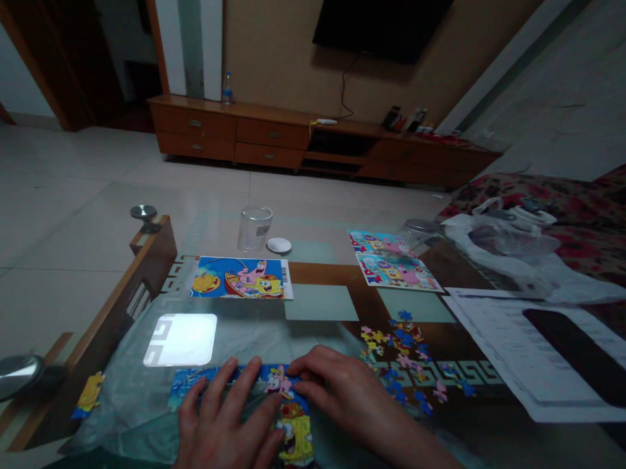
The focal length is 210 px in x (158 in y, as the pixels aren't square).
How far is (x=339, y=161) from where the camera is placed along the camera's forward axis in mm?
1646

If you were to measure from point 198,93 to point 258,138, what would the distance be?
58.9 cm

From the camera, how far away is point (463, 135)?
188.1 cm

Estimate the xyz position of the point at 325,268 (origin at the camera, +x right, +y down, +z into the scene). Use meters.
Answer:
(0.056, 0.215, 1.065)

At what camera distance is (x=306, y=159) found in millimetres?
1519

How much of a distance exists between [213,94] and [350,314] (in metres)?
1.831

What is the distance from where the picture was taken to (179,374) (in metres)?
0.223

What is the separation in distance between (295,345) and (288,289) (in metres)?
0.144

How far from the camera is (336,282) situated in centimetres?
82.9

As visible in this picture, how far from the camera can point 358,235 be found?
1.808 feet

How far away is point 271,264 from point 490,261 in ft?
1.676

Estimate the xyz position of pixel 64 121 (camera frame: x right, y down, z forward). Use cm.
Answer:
(-184.8, -114.0, 127.5)

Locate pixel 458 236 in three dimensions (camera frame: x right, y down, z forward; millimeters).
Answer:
(357, 6, 622)

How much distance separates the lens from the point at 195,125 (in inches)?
45.48

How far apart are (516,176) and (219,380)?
51.10 inches

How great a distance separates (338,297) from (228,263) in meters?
0.207

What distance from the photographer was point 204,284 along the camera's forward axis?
31.9 cm

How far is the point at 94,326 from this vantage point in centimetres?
28.6
